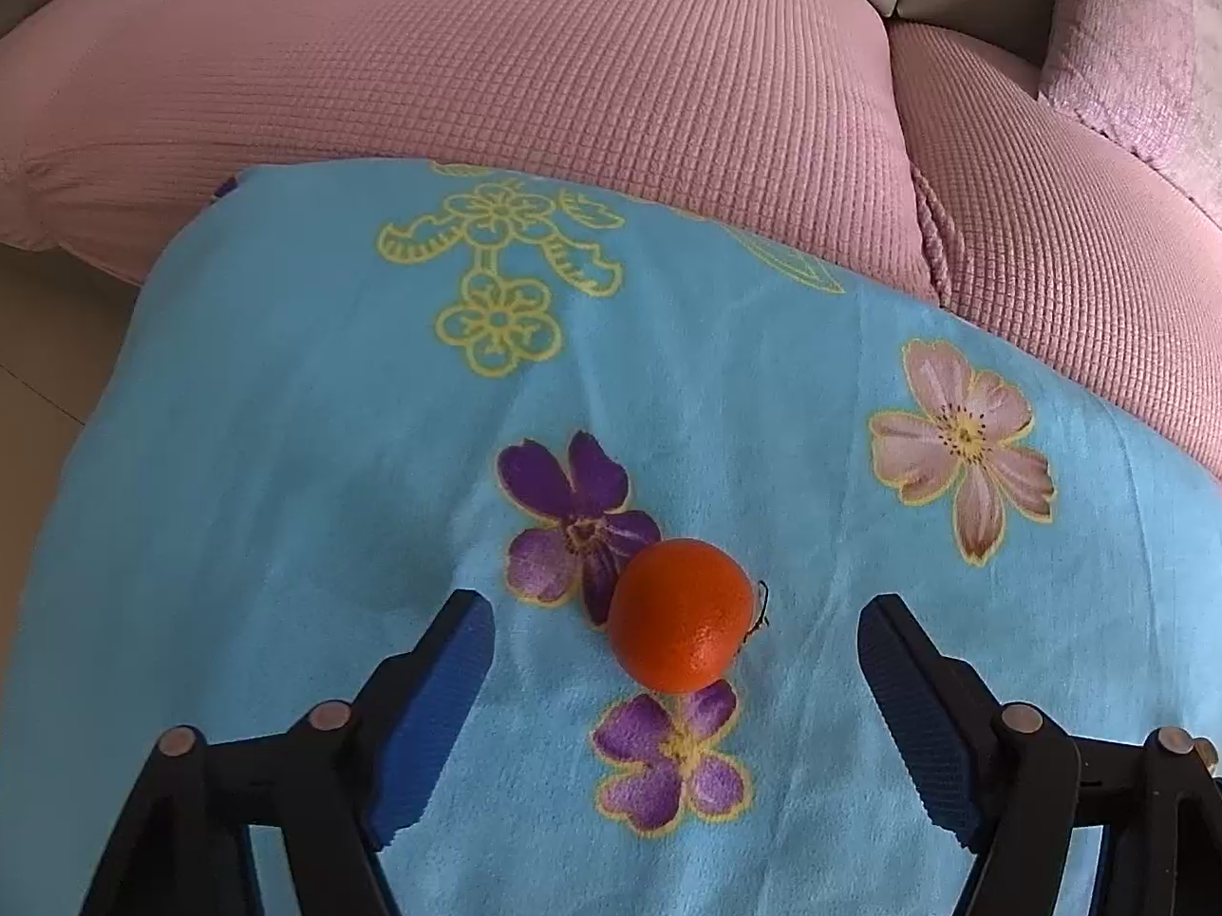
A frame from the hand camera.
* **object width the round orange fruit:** 0.031 m.
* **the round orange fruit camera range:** 0.117 m.
